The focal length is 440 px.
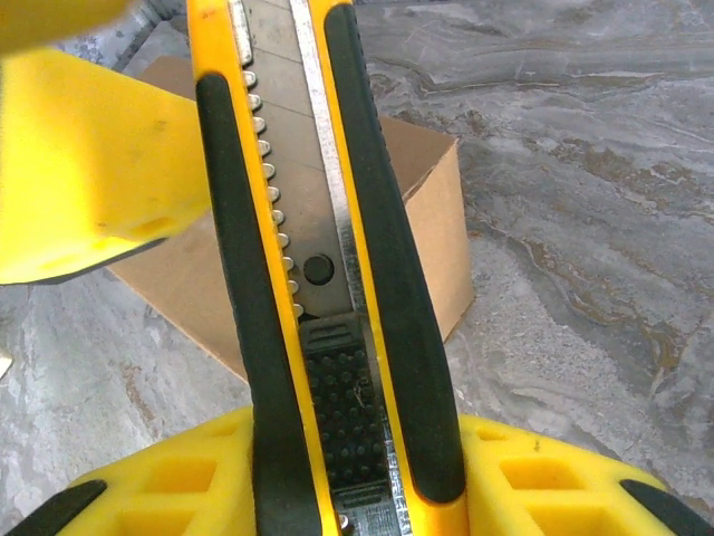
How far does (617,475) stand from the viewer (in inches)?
2.50

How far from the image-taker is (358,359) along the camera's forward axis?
0.072 meters

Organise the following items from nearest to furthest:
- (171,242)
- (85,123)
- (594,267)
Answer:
(85,123) < (171,242) < (594,267)

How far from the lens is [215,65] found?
7.1 cm

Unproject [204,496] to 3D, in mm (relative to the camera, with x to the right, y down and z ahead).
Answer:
(-21, 31, 59)

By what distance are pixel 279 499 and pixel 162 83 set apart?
0.920 feet

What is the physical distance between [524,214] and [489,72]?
171mm

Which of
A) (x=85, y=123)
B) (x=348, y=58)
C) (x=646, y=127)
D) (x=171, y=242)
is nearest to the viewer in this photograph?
(x=348, y=58)

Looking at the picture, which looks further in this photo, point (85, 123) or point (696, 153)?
point (696, 153)

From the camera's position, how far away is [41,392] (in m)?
0.409

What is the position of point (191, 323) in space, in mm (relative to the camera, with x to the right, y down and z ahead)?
(-69, 22, 178)

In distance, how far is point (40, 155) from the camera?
95mm

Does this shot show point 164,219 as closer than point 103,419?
Yes

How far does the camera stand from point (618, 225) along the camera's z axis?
0.315 meters

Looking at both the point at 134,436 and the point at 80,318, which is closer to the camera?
the point at 134,436

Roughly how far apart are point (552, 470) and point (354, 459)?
32mm

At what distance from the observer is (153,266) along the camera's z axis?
0.655 feet

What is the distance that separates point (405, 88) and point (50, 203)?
409 mm

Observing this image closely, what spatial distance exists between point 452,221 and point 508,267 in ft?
0.404

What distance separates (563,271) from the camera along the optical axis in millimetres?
312

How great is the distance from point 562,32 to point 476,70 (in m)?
0.088

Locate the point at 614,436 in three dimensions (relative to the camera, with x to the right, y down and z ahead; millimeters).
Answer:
(153, 100, 258)

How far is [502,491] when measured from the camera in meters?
0.060
